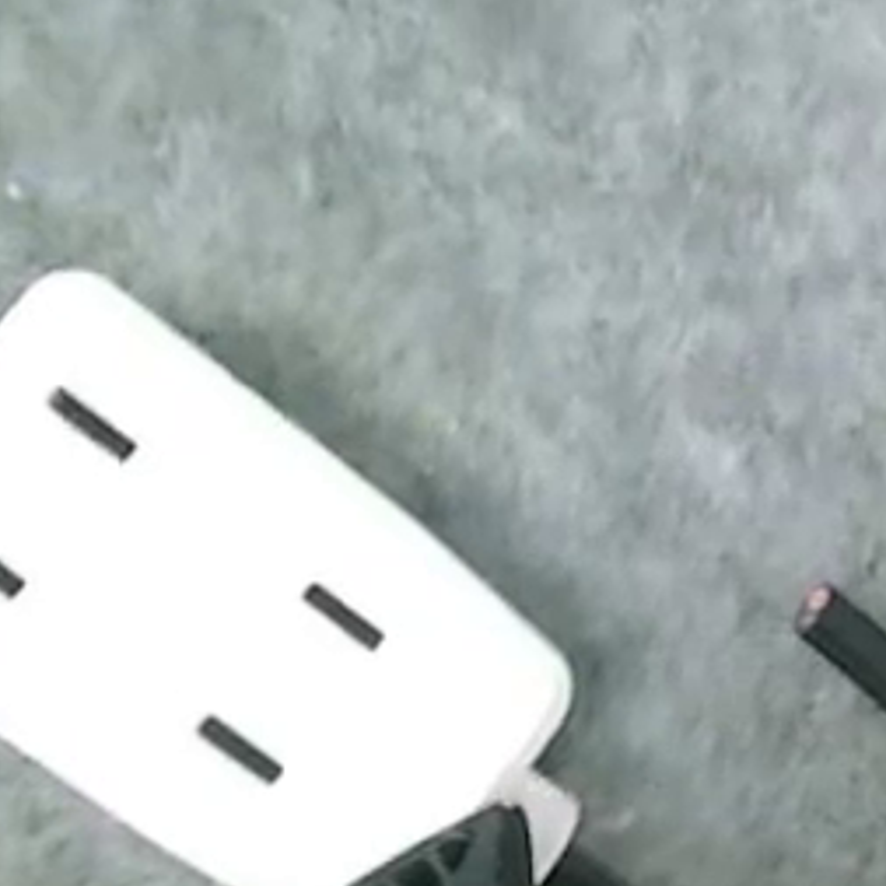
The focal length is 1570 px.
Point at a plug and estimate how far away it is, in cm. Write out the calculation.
Location: (99, 548)
Edges: (103, 807), (356, 476)
Size in pixels = √((356 − 103)² + (807 − 476)²) = 417 px
Actual size ≈ 2.9 cm
Depth = focal length × actual size ÷ size in pixels = 1570 × 2.9 ÷ 417 = 10.9 cm
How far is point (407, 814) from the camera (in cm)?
11.6
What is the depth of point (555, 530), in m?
0.137
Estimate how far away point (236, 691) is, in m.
0.112
